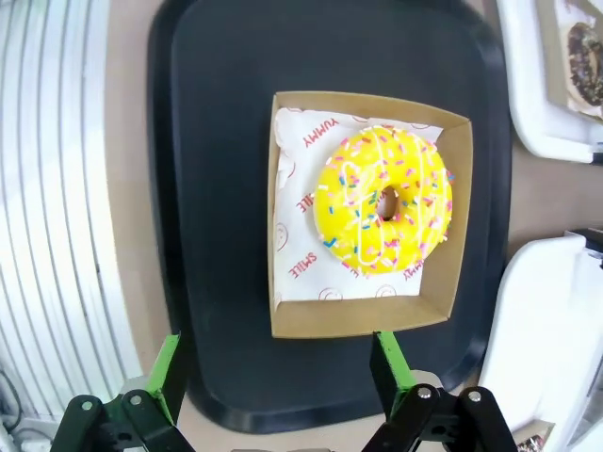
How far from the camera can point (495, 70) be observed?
22.7 cm

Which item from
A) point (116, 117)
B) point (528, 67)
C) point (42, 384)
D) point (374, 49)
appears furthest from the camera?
point (42, 384)

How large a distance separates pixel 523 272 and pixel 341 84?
0.736 feet

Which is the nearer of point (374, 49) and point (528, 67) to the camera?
point (374, 49)

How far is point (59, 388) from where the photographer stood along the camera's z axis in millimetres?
343

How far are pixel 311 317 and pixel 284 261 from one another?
0.138 ft

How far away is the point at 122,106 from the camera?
18.6 centimetres

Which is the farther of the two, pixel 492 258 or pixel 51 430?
pixel 51 430

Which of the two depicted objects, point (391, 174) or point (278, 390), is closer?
point (391, 174)

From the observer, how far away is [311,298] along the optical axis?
0.777 feet

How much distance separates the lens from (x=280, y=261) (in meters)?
0.227

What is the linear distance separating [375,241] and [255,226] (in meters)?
0.078

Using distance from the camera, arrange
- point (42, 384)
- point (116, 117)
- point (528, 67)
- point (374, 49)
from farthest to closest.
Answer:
point (42, 384), point (528, 67), point (374, 49), point (116, 117)

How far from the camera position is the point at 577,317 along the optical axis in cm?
32.2

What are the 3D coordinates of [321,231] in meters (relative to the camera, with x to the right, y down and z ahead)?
(0.012, -0.001, 0.206)

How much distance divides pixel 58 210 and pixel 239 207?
25.0 cm

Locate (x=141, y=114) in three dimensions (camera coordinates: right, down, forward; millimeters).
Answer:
(-101, -75, 189)

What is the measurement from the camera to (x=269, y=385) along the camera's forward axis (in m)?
0.248

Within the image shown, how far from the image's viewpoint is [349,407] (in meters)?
0.263

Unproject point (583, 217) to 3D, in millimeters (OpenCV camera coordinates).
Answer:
(322, -17, 293)

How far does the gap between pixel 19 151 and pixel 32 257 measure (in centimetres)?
12.6

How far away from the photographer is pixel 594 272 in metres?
0.314

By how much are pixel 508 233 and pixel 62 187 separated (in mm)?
451
